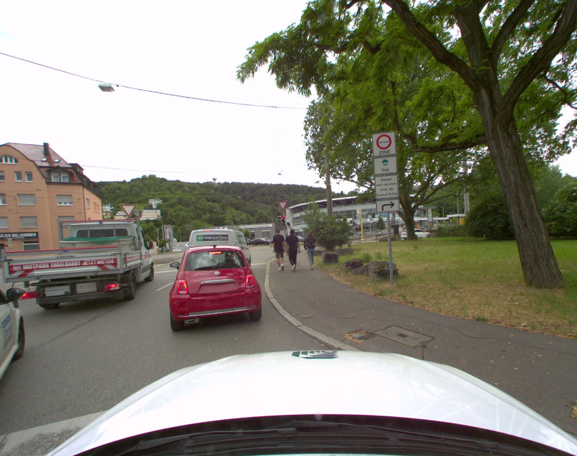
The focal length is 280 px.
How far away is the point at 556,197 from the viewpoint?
18.5 metres

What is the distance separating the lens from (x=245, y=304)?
504 centimetres

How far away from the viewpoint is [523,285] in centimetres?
551

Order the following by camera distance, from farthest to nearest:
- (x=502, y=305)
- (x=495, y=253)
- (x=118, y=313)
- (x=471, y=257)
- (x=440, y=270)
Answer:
1. (x=495, y=253)
2. (x=471, y=257)
3. (x=440, y=270)
4. (x=118, y=313)
5. (x=502, y=305)

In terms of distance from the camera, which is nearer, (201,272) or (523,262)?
(201,272)

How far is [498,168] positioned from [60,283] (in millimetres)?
10204

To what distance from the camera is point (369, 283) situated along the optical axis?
760cm

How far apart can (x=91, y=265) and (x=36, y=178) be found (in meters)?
49.2

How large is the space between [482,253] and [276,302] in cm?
976

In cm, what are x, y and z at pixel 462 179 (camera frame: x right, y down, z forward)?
(1348, -367, 2076)

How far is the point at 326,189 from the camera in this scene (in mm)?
22190

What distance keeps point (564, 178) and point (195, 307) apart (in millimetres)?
63039

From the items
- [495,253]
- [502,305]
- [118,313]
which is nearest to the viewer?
[502,305]

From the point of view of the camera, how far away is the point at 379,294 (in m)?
6.65

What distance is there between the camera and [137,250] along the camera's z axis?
9.57m

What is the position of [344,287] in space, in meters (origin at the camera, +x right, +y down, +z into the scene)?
(1.60, 1.66, 7.70)

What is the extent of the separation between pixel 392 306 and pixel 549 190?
51.7 m

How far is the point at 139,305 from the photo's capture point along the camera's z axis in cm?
727

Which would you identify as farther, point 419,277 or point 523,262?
point 419,277

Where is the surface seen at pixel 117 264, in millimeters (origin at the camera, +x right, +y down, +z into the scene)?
(-4082, 896, 7047)

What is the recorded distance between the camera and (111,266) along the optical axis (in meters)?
6.97

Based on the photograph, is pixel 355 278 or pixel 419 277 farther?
pixel 355 278

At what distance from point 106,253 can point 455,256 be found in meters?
12.5
